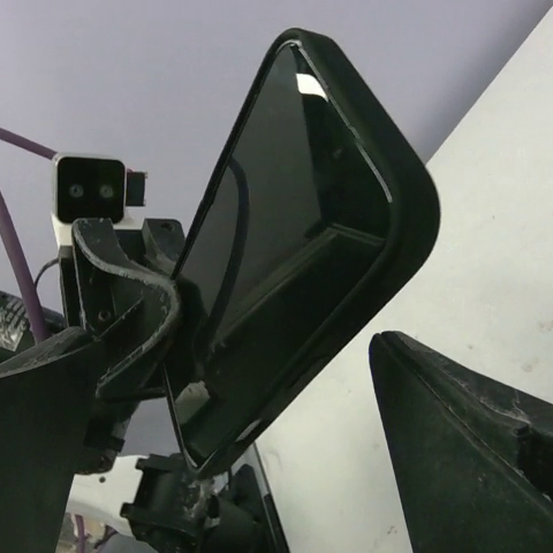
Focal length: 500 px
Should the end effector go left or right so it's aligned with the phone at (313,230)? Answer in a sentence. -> To reach the phone at (313,230), the hand has to go right.
